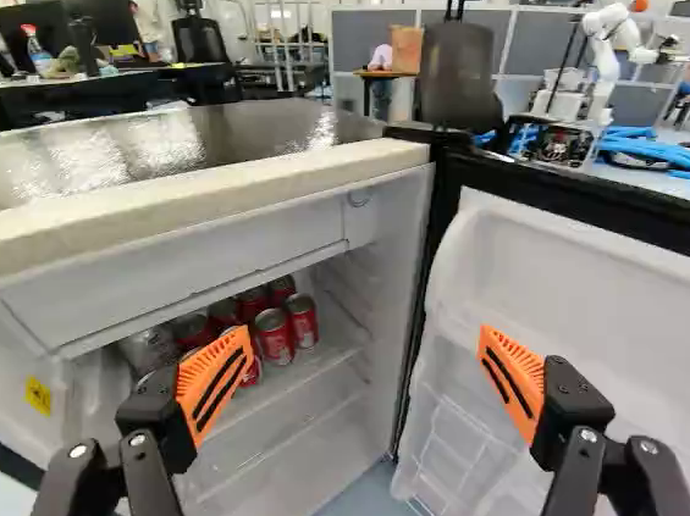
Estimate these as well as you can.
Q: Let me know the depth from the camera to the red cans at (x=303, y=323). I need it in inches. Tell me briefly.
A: Roughly 21.1 in from the viewpoint.
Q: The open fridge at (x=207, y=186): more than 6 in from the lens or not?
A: Yes
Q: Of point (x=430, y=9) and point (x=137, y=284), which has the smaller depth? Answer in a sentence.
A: Point (x=137, y=284) sits closer.
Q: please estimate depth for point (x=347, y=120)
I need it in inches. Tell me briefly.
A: 15.2 in, roughly.
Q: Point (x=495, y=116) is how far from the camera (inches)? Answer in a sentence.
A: Point (x=495, y=116) sits about 54.2 in away.
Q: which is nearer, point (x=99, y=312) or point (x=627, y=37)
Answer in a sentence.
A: Point (x=99, y=312) is nearer the lens.
